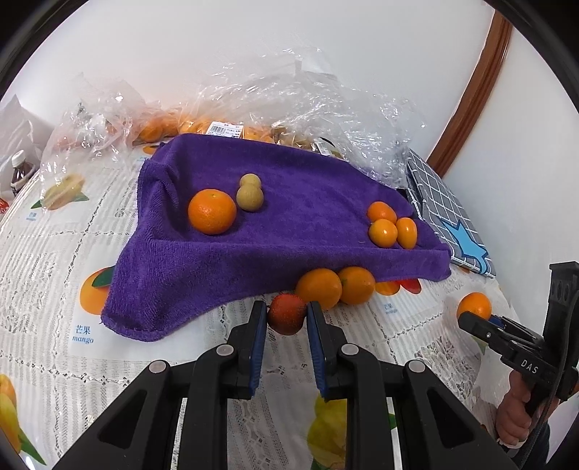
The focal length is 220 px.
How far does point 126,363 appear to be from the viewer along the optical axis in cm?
9.1

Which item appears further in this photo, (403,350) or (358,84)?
(358,84)

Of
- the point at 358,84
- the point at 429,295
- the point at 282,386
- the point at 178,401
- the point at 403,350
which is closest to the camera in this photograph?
the point at 178,401

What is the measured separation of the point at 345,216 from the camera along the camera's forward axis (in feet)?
0.89

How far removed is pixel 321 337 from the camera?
0.09 meters

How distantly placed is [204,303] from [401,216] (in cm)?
29.2

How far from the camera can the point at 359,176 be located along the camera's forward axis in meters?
0.34

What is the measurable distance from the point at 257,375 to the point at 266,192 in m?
0.21

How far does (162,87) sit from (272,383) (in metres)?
0.48

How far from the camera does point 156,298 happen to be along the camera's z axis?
0.11 m

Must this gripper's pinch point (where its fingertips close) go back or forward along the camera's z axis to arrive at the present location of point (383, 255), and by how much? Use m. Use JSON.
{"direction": "forward", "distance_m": 0.054}

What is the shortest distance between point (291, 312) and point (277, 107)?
384 mm

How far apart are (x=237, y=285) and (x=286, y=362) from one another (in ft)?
0.20

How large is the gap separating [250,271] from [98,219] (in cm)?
15.6

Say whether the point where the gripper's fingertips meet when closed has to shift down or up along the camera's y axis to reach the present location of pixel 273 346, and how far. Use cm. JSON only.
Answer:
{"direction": "down", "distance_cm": 2.7}

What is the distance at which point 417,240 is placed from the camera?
280mm

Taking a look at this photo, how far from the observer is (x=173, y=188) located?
0.537 ft

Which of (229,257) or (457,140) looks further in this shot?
(457,140)

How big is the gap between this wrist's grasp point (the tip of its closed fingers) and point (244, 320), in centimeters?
3.2

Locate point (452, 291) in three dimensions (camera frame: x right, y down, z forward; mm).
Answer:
(234, 58, 245)

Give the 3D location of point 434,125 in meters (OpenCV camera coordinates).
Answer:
(0.460, -0.388, 0.493)

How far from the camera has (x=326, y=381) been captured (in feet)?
0.22

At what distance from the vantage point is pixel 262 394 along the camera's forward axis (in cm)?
10.9

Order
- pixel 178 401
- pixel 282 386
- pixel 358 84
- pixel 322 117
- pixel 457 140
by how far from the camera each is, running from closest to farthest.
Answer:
pixel 178 401 < pixel 282 386 < pixel 322 117 < pixel 358 84 < pixel 457 140

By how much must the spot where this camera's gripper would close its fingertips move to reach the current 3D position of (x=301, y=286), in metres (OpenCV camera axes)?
(0.011, -0.010, 0.021)

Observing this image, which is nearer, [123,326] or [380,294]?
[123,326]

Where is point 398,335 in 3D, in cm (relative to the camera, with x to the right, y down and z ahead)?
(10.0, 7.5, 17.0)
